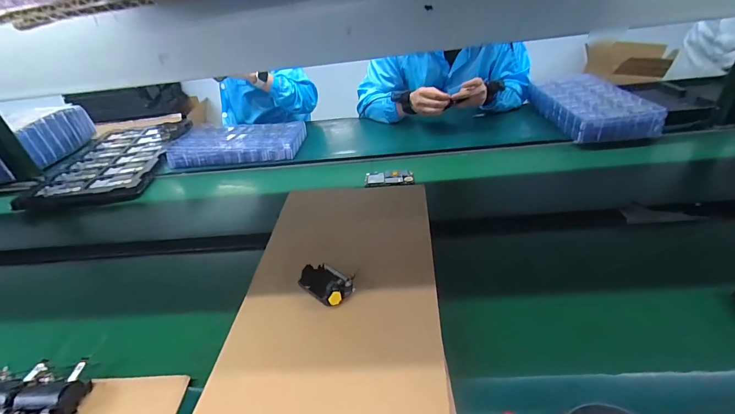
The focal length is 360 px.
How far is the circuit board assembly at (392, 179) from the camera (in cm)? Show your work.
Edge pixels: (364, 180), (413, 176)
Actual size: about 12.8 cm
Size in the image = sqrt((413 - 364)^2 + (180 - 176)^2) = 49 px
Distance from the camera = focal length * actual size / size in the image = 360 * 12.8 / 49 = 94.0 cm
